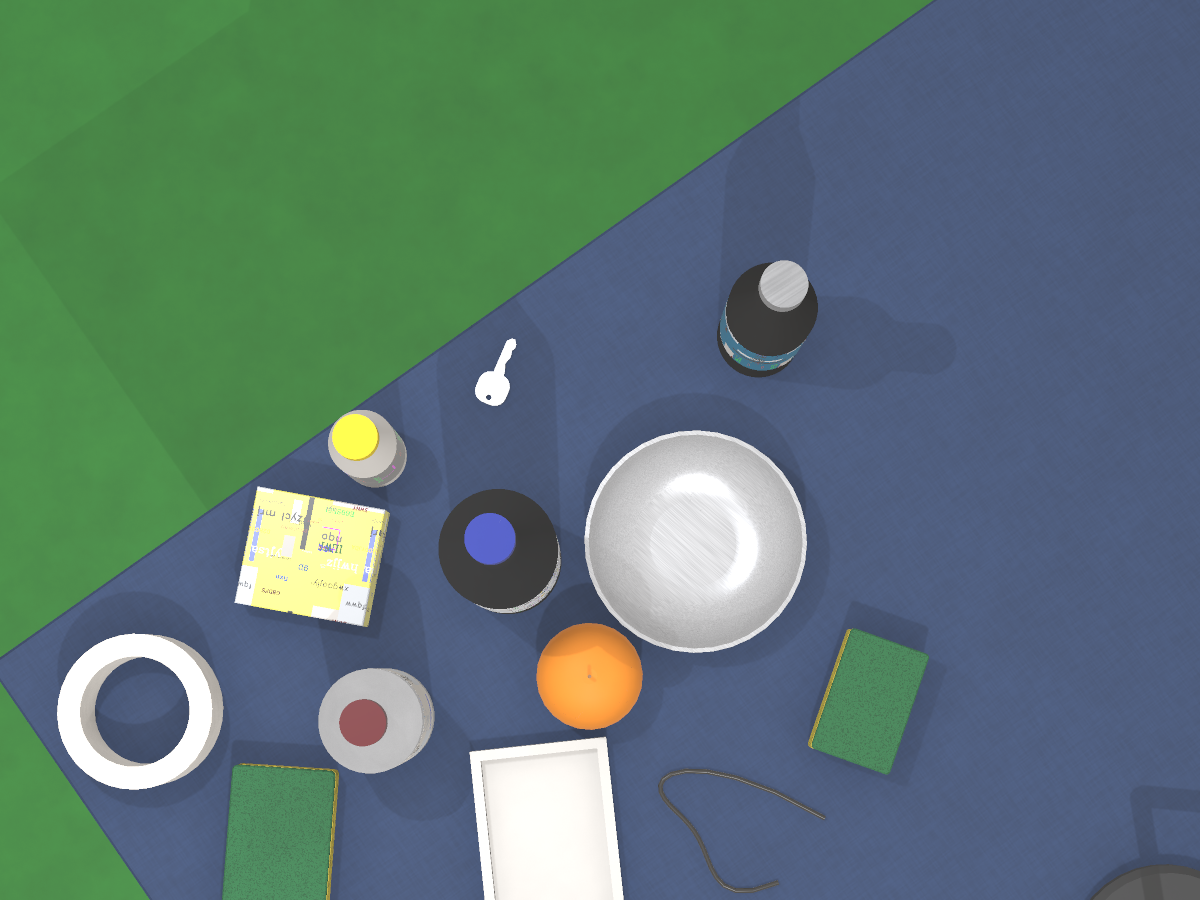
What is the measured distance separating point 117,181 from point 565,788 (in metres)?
1.18

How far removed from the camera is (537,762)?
1.64 meters

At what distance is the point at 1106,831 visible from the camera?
1.64m

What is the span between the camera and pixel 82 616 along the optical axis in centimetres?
165.0

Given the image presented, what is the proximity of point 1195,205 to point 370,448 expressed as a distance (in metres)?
0.63

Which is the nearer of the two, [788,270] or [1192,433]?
[788,270]

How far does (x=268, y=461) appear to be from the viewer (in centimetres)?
252.2

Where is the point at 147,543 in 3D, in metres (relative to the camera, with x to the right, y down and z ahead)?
(-0.493, 0.102, 2.513)

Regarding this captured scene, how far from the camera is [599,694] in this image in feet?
5.18

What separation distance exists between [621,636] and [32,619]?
110.2cm

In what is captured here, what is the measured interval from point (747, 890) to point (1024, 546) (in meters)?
0.32

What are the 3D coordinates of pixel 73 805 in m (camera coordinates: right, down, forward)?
(-0.568, 0.384, 2.487)

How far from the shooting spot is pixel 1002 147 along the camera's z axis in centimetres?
168.3

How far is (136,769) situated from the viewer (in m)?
1.59

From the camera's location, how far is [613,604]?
63.71 inches

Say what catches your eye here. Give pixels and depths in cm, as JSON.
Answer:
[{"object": "bottle", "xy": [500, 551], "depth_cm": 135.4}]

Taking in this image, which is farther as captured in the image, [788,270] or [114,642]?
[114,642]

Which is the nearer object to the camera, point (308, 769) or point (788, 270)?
point (788, 270)
